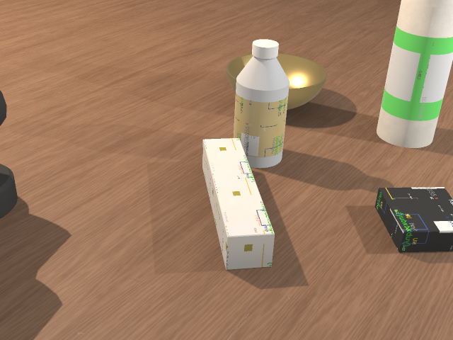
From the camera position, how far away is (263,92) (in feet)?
2.15

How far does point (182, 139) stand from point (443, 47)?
0.34 metres

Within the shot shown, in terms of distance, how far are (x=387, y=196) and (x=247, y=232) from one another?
0.582ft

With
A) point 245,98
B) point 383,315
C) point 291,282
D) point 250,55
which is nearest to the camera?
point 383,315

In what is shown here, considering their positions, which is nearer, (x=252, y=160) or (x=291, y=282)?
(x=291, y=282)

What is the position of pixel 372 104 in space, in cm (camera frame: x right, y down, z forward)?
(22.5, -10.1, 88.7)

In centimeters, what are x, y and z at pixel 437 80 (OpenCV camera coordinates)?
(26.4, -11.2, 72.2)

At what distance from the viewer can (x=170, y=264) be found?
546 mm

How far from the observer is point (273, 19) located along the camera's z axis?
1.26 metres

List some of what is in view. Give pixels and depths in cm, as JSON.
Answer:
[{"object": "bottle", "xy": [262, 105], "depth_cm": 66.5}]

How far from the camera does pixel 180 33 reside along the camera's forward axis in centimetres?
115.1

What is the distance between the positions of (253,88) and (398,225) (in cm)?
22.0

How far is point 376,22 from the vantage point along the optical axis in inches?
50.14

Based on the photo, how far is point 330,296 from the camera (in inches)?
20.35

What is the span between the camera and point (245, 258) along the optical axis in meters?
0.54

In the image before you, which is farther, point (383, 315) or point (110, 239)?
point (110, 239)

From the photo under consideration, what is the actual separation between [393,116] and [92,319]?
0.47 m

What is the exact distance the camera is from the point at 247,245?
530 millimetres
